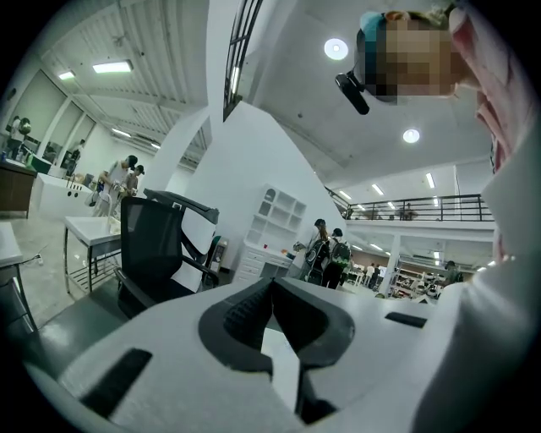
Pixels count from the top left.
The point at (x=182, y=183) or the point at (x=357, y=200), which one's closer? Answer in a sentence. Comparing how far the point at (x=357, y=200) and the point at (x=182, y=183) are from the camera, the nearer is the point at (x=182, y=183).
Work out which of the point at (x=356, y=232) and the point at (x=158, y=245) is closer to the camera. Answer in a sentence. Between the point at (x=356, y=232) and the point at (x=158, y=245), the lens is nearest to the point at (x=158, y=245).
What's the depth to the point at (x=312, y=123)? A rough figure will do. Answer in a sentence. The point at (x=312, y=123) is at a depth of 465 centimetres.
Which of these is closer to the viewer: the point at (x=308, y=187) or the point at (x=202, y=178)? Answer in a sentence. Between the point at (x=308, y=187) and the point at (x=202, y=178), the one closer to the camera is the point at (x=202, y=178).
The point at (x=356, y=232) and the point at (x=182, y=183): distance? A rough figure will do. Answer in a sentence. The point at (x=182, y=183) lies at a distance from the point at (x=356, y=232) of about 722 centimetres.
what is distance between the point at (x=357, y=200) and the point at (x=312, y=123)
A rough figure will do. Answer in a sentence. The point at (x=312, y=123) lies at a distance from the point at (x=357, y=200) of about 547 centimetres.
